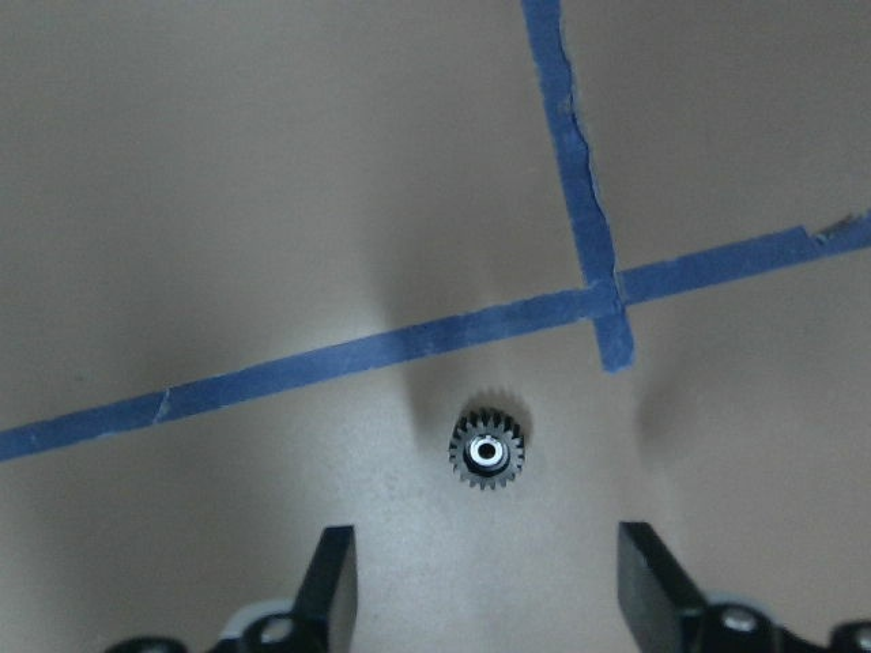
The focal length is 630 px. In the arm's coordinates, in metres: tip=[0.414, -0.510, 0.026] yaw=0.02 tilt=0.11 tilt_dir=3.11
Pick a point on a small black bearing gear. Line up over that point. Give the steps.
Small black bearing gear: pixel (487, 456)
Going straight down, the gripper lands at: (489, 503)
Error right in the picture ≈ 0.000 m
Error up in the picture ≈ 0.016 m
Picture right, in the arm's axes = (cos(yaw), sin(yaw)) = (cos(0.02), sin(0.02)) = (1.000, 0.020)
Picture up, in the arm's axes = (-sin(yaw), cos(yaw)) = (-0.020, 1.000)
Move = error right × picture right + error up × picture up = 0.000 × (1.000, 0.020) + 0.016 × (-0.020, 1.000) = (0.000, 0.016) m
New position = tip + move = (0.414, -0.510) + (0.000, 0.016) = (0.414, -0.494) m
Distance to move = √(0.000² + 0.016²) = 0.016 m
Already lined up (within 0.02 m)? 0.016 < 0.02, so yes
